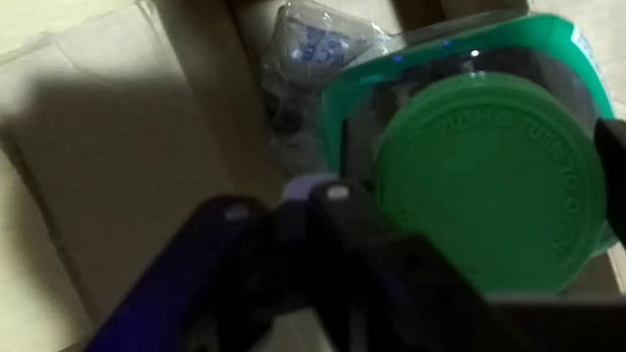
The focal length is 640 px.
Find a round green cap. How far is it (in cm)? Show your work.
Pixel: (488, 169)
Opposite edges: (408, 103), (591, 254)
Size in pixels = √((591 - 408)² + (254 - 103)²) = 237 px
True size ≈ 5.5 cm
Depth = focal length · true size / size in pixels = 640 · 5.5 / 237 = 14.9 cm
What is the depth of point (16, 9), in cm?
51.7
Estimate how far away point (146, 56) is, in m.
0.29
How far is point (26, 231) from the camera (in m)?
0.56
